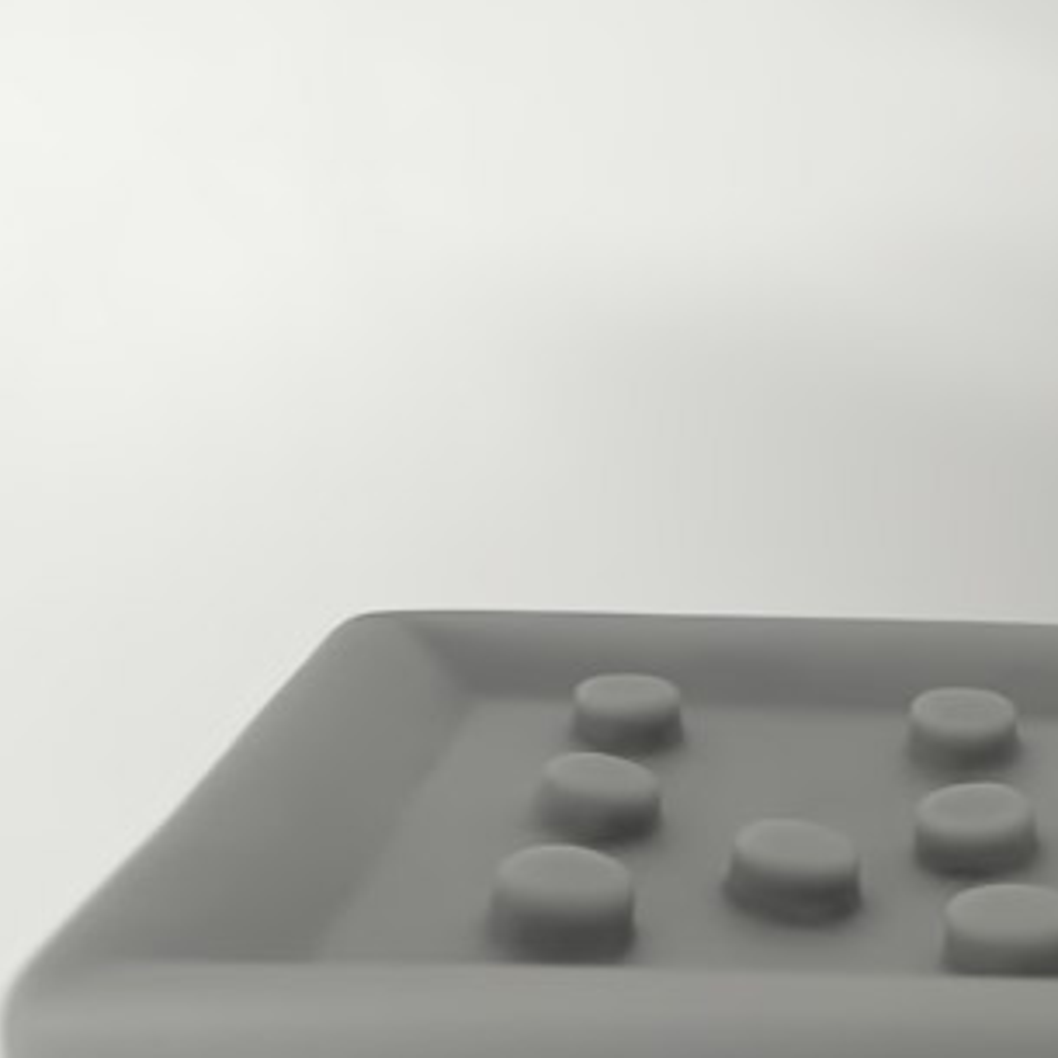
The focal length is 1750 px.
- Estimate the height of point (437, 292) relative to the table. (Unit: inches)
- It's 0.0 inches up.
